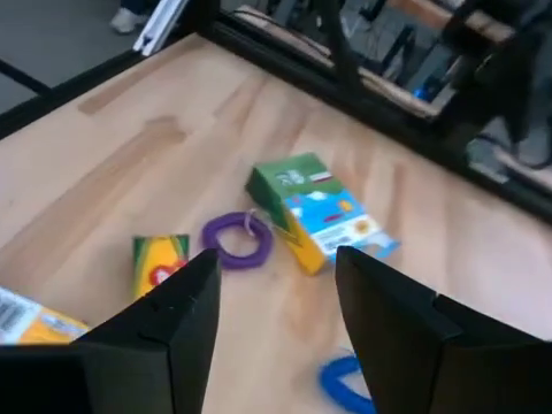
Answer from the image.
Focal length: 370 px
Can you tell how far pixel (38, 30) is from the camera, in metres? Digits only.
1.586

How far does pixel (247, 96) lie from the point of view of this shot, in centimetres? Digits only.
43.0

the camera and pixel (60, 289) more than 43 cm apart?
No

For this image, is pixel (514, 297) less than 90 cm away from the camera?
Yes

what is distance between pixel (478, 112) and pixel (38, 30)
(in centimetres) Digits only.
185.0

